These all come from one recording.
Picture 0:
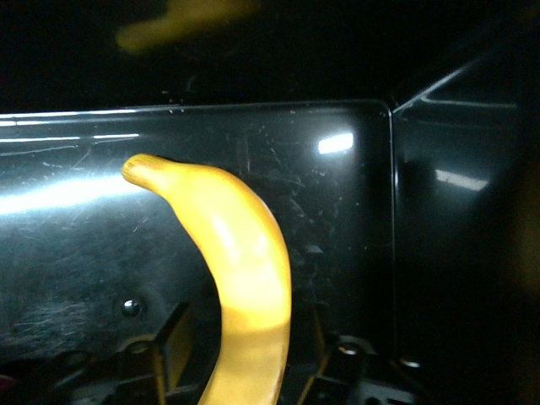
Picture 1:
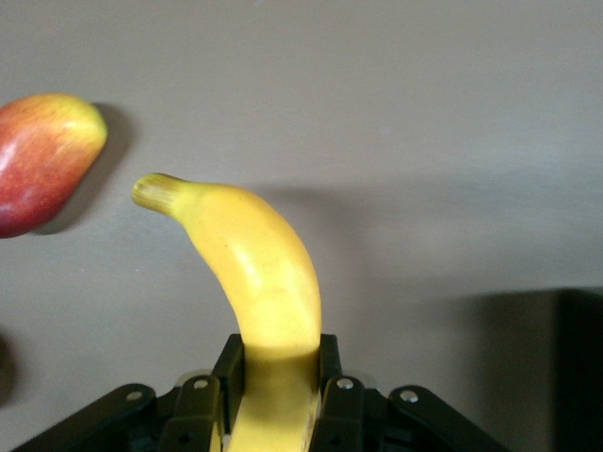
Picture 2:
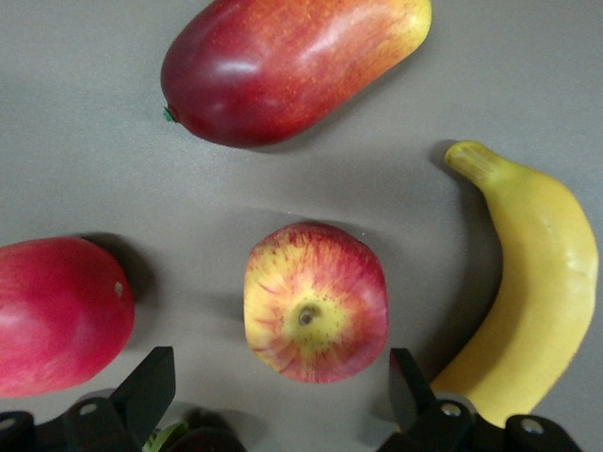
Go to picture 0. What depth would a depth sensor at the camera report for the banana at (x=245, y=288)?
0.133 m.
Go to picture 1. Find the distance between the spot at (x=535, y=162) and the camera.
0.253 m.
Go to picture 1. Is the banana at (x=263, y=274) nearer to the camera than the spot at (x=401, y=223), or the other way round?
The banana at (x=263, y=274).
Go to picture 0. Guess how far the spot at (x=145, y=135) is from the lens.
0.173 m.
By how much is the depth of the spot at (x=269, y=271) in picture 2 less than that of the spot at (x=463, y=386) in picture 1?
0.118 m.
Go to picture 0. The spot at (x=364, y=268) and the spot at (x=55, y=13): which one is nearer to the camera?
The spot at (x=55, y=13).
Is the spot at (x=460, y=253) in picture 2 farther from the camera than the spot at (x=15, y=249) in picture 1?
No.
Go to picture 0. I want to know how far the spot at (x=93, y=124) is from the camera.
0.171 m.
